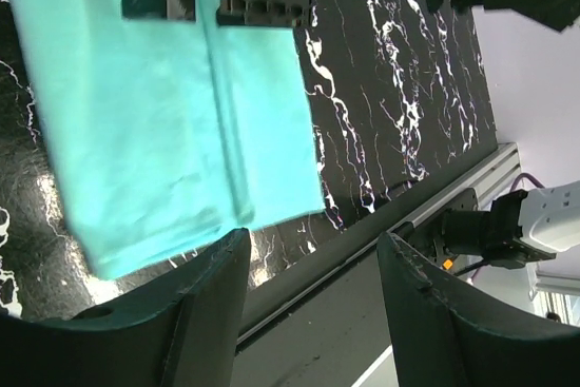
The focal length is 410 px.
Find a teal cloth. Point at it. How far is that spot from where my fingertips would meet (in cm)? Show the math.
Where the fingertips would meet: pixel (313, 241), depth ≈ 14.9 cm
Teal cloth: pixel (177, 127), depth ≈ 32.3 cm
Forward = object depth - fingertip depth = 32.3 - 14.9 = 17.4 cm
Right of the fingertips ≈ -10.9 cm
Down from the fingertips ≈ -6.8 cm
Total distance = √(forward² + right² + down²) = √(17.4² + (-10.9)² + (-6.8)²) = 21.6 cm
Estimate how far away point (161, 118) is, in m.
0.314
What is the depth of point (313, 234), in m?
0.432
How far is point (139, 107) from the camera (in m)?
0.302
